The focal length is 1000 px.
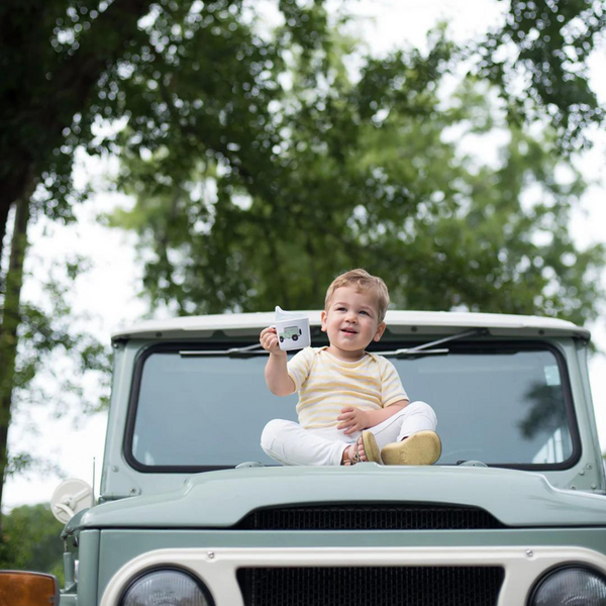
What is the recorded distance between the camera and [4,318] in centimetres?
1101

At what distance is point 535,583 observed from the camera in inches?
102

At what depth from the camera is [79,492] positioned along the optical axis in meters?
3.88

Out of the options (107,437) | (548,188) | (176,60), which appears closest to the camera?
(107,437)

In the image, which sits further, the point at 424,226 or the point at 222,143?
the point at 424,226

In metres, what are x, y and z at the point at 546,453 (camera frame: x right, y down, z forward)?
(0.97, 0.60, 3.98)

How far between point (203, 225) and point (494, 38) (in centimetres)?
571

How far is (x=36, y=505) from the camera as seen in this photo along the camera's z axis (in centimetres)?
1255

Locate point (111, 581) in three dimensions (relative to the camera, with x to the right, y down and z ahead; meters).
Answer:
(-0.51, 0.73, 2.63)

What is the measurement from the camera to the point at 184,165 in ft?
45.3

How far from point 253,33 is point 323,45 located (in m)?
1.20

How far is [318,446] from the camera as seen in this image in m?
3.39

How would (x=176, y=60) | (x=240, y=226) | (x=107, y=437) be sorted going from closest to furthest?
(x=107, y=437)
(x=176, y=60)
(x=240, y=226)

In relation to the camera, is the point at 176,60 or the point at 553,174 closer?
the point at 176,60

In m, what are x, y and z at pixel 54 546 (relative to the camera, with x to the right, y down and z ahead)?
(-3.33, 3.26, 13.31)

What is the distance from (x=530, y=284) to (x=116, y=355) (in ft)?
35.0

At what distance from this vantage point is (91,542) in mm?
2684

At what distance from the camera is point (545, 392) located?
162 inches

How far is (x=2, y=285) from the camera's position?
440 inches

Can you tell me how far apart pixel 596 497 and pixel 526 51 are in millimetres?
8131

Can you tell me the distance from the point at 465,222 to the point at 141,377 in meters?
23.9

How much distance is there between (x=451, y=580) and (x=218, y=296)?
11485mm

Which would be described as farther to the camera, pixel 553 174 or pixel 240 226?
pixel 553 174
